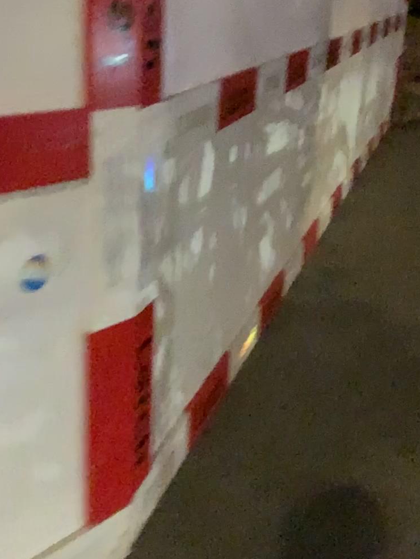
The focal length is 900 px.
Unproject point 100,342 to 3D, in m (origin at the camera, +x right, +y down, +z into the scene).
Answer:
(-0.25, 0.15, 2.08)

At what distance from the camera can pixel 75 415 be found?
206 cm

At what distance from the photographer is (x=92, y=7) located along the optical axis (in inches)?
71.3

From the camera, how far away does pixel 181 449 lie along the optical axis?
2745 mm

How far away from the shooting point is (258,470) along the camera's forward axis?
9.01ft

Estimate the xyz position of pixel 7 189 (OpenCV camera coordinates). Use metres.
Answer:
(-0.39, -0.17, 1.75)

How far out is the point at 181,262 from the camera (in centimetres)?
249

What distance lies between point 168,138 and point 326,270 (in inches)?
98.6

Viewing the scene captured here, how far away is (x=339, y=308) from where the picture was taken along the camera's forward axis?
13.5 feet

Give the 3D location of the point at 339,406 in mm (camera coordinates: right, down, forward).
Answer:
(456, 448, 3188)

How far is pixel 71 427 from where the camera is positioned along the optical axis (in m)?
2.06

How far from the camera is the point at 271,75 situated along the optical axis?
3.26m

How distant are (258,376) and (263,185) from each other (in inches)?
28.6

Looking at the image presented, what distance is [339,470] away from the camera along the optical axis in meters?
2.77
